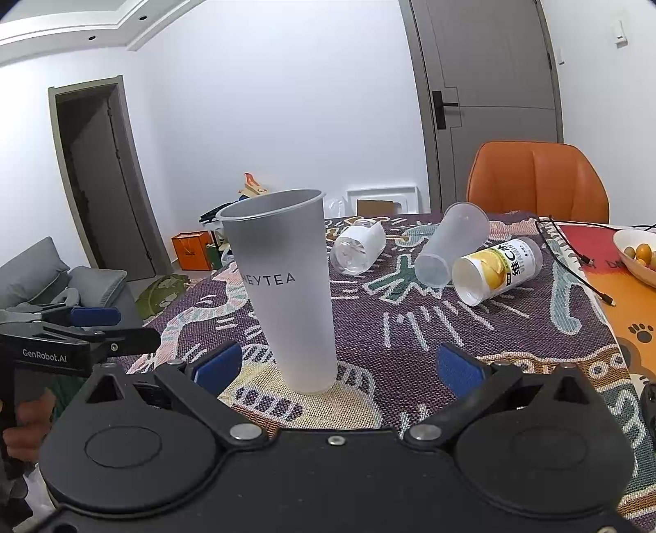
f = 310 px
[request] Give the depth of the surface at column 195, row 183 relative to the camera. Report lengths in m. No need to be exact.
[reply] Somewhere near 2.32 meters.
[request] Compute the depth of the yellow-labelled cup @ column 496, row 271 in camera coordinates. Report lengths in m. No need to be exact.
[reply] The yellow-labelled cup @ column 496, row 271 sits about 0.32 meters away.
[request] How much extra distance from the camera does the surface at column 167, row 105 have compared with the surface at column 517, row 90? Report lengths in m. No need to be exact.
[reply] By about 0.74 meters.
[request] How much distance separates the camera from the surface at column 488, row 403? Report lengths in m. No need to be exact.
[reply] About 0.06 meters.
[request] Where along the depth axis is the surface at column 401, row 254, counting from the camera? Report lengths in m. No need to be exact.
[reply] Somewhere near 0.52 meters.
